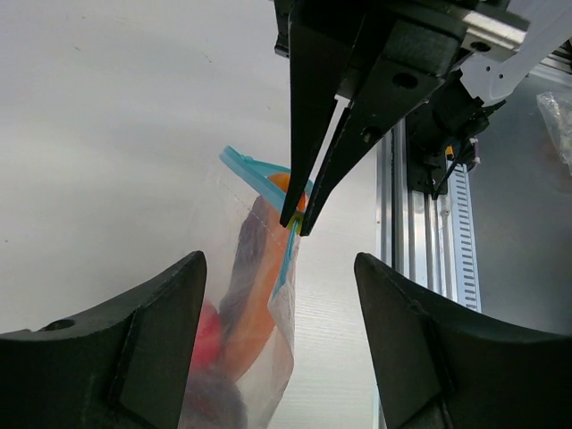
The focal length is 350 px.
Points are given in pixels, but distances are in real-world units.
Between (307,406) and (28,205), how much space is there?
1.355 feet

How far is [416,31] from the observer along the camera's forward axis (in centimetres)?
10.0

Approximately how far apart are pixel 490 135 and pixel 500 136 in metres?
0.023

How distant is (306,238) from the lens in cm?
48.9

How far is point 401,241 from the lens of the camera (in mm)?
524

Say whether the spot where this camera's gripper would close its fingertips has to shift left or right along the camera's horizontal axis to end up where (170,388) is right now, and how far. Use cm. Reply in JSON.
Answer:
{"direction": "left", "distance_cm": 3.3}

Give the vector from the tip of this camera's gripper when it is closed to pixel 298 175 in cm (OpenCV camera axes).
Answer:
(0.8, -4.0, 2.0)

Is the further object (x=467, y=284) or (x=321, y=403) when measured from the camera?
(x=467, y=284)

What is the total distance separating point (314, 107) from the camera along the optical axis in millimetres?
137

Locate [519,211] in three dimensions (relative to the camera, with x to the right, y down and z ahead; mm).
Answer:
(405, -11, 602)

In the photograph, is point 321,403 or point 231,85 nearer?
point 321,403

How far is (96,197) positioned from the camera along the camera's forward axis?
43.8 centimetres

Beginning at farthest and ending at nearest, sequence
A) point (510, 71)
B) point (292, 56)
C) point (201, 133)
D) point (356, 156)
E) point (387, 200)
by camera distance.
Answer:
point (387, 200) → point (201, 133) → point (510, 71) → point (356, 156) → point (292, 56)

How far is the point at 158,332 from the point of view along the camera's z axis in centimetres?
9.3

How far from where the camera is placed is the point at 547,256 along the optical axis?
0.580 meters

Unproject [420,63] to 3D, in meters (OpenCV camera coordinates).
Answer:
(0.039, -0.046, 0.102)

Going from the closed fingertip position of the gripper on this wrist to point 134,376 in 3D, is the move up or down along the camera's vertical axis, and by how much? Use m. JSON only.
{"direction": "down", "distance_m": 0.017}

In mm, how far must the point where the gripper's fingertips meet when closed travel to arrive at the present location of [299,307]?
319

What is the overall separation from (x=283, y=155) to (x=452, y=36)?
431 millimetres

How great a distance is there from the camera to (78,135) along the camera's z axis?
461 mm

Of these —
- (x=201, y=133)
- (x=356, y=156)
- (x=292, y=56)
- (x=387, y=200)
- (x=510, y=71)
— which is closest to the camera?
(x=292, y=56)

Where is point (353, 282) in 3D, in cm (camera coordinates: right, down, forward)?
(9.1, 9.0, 48.2)

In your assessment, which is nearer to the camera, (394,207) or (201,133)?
(201,133)

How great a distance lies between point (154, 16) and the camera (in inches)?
22.07

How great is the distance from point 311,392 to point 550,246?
48.5 cm

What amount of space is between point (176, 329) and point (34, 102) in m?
0.504

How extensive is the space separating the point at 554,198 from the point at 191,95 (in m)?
0.662
